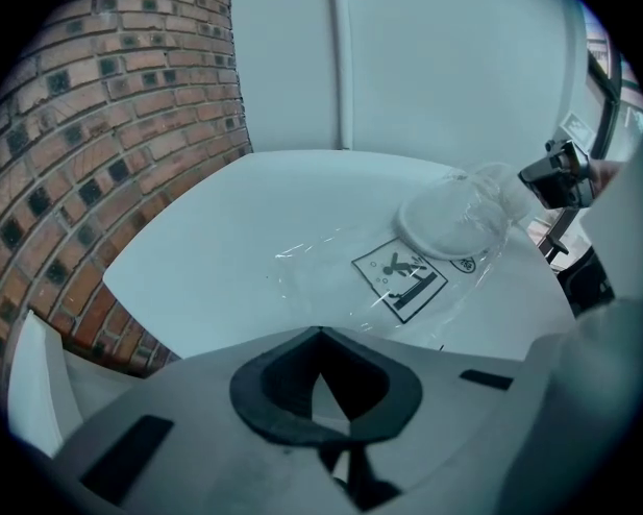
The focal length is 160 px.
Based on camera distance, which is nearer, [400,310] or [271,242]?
[400,310]

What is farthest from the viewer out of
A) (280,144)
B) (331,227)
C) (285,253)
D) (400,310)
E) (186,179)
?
(280,144)

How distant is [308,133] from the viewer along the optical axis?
1.637ft

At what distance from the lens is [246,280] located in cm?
14.3

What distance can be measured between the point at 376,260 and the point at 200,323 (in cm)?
17.8

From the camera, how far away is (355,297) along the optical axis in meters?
0.13

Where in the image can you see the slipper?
[452, 221]

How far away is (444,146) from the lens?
41.0cm

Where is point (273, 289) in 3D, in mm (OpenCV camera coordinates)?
(-43, 29, 137)

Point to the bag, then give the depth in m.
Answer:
(400, 277), 0.141 m

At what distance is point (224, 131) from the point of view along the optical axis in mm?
414

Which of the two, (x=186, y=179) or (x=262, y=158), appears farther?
(x=262, y=158)

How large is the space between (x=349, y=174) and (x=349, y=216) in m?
0.16

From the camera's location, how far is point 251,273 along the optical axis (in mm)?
149

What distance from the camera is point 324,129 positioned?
478 millimetres

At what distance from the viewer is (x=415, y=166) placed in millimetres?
375

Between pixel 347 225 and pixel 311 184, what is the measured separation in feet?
0.47

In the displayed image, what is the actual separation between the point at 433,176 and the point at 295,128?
505mm

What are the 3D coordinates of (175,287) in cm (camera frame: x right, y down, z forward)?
(-16.2, 3.4, 13.6)
